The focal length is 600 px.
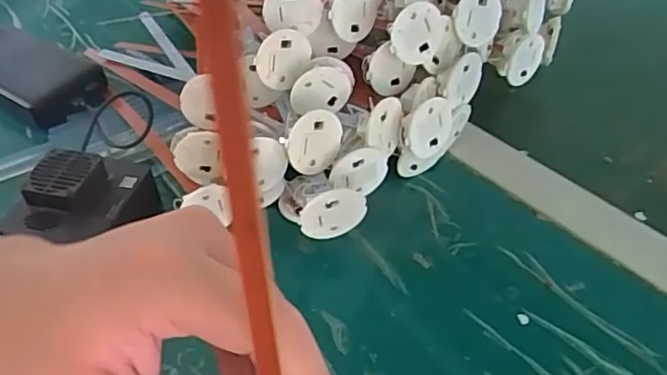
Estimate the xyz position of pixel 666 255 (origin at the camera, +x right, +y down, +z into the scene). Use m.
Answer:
(0.199, 0.040, 0.379)

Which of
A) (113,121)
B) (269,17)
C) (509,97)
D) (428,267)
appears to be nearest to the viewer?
(428,267)

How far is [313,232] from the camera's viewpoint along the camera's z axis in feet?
1.13

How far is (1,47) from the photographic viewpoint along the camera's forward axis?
1.773ft

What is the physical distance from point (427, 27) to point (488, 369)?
207mm

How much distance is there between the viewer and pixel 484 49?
0.43m

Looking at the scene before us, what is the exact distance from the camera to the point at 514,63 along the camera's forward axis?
445 millimetres

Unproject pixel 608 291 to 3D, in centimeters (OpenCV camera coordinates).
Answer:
(15.2, 5.7, 34.9)

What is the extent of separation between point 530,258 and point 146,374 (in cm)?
24.8

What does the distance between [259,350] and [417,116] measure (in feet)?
0.77

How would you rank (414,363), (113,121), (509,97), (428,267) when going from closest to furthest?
(414,363)
(428,267)
(113,121)
(509,97)

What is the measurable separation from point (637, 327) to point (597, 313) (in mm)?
19

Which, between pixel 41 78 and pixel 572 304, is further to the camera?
pixel 41 78

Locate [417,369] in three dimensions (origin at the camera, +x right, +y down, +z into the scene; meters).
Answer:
(0.042, 0.092, 0.314)

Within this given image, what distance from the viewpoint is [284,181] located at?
385 mm

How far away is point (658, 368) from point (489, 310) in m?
0.08

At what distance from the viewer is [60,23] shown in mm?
614

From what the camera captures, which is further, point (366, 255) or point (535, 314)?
point (366, 255)

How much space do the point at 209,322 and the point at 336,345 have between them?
16.7cm

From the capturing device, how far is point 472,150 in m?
0.44

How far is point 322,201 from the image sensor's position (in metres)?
0.33

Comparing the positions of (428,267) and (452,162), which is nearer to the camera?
(428,267)

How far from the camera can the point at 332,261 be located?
1.233 ft
